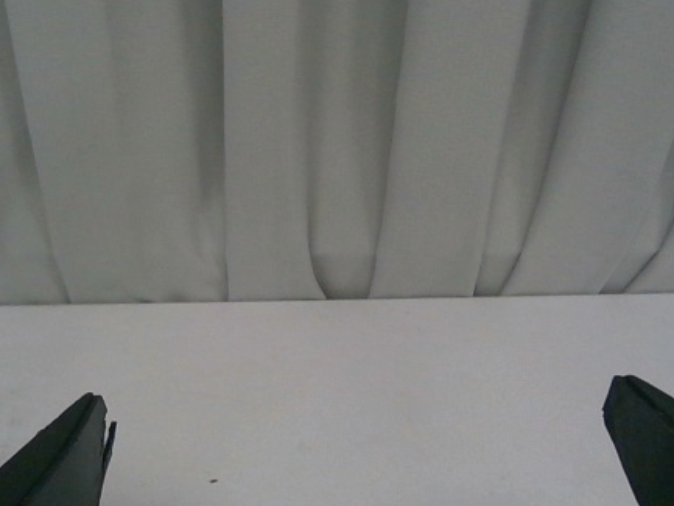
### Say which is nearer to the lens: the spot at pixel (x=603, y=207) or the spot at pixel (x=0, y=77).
the spot at pixel (x=0, y=77)

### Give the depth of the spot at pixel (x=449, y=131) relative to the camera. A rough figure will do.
approximately 47 centimetres

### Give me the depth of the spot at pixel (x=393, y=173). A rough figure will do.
approximately 49 centimetres

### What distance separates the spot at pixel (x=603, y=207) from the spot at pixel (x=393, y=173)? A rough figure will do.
approximately 18 centimetres

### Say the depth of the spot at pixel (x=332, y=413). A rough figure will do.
approximately 46 centimetres

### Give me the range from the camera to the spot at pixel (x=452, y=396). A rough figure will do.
approximately 48 centimetres

